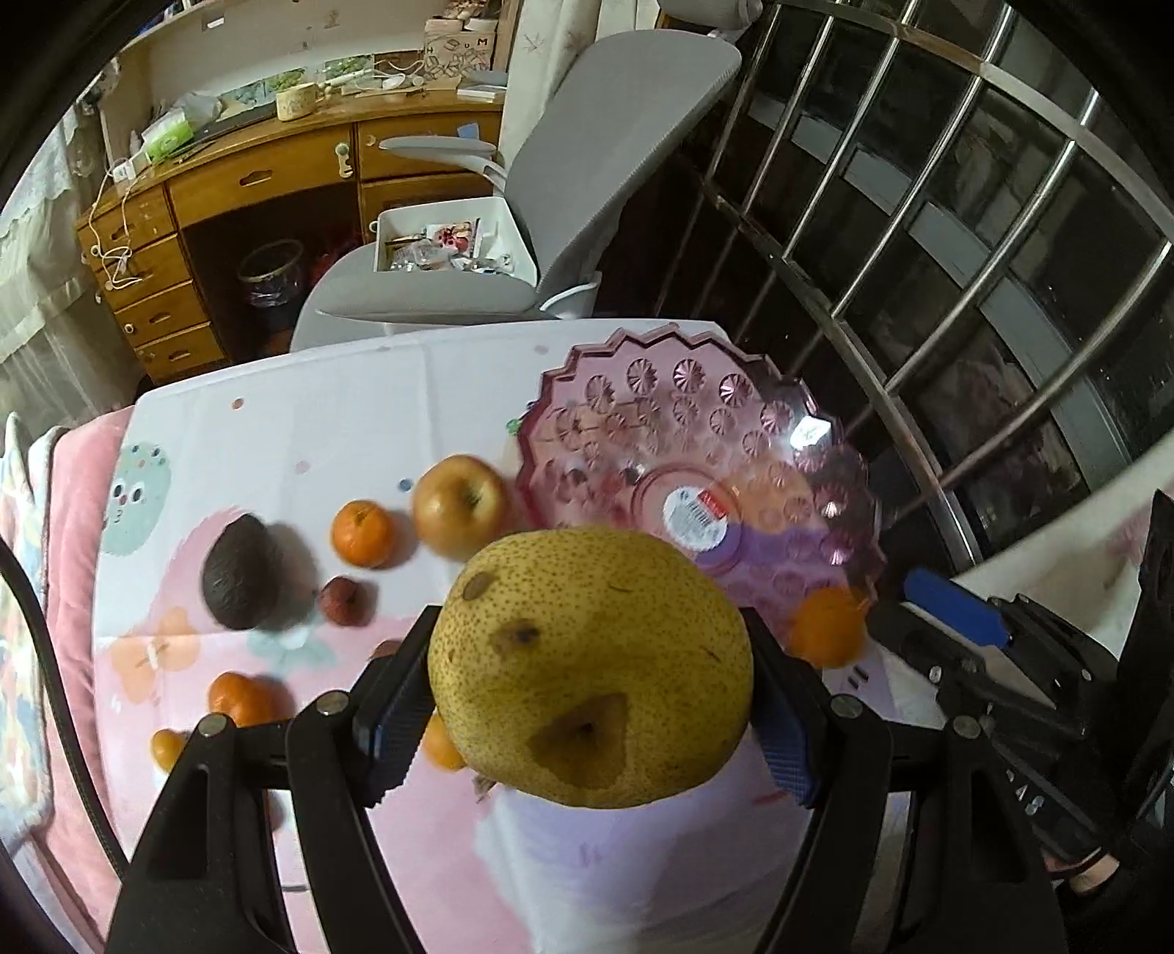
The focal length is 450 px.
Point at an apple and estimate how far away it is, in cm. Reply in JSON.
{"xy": [458, 502], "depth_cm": 25.8}
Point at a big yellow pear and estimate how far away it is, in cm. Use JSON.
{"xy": [590, 665], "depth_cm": 7.1}
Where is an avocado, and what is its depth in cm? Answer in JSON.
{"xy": [238, 572], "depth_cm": 21.0}
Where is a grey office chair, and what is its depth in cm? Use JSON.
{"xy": [588, 147], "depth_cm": 46.8}
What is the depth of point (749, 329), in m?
0.611
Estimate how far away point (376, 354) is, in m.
0.369
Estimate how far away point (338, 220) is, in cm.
111.0
